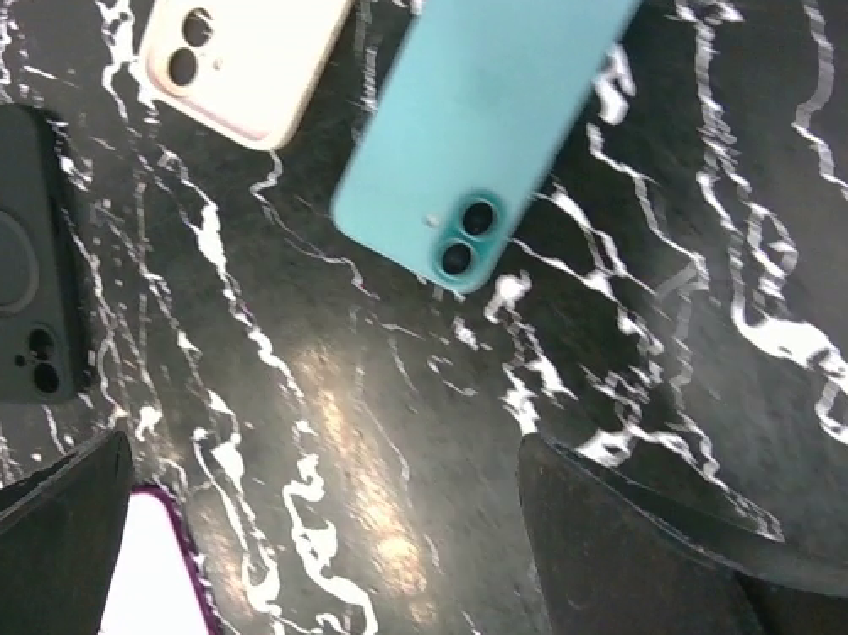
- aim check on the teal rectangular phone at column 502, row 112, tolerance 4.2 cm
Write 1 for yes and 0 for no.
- 0
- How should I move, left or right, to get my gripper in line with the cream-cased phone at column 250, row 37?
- left
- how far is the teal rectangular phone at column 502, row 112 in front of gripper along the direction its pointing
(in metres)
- 0.15 m
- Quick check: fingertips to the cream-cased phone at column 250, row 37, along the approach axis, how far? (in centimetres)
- 20 cm
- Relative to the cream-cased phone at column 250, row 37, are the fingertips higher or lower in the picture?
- lower
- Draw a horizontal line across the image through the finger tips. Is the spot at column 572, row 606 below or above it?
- below
